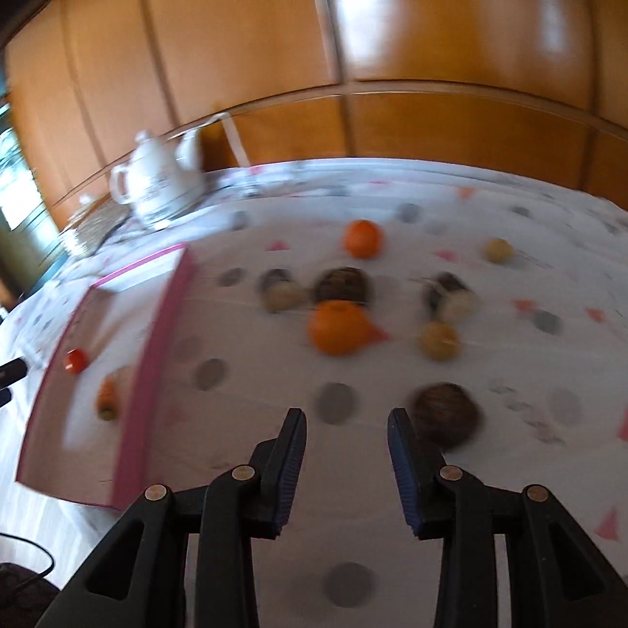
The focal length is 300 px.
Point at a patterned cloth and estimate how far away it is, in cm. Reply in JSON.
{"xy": [598, 365], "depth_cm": 17.7}
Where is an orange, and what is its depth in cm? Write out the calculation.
Position in the image: (340, 328)
Edges: (308, 328), (371, 328)
Apparent size = 371 - 308 = 63 px
Real size ≈ 4.4 cm
Depth = focal length * real size / apparent size = 300 * 4.4 / 63 = 21.0 cm
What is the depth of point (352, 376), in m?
0.203
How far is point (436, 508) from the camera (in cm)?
6.6
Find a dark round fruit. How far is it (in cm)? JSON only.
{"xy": [445, 417], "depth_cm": 15.3}
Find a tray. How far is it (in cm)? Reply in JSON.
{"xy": [141, 299], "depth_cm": 29.6}
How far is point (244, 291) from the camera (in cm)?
27.4
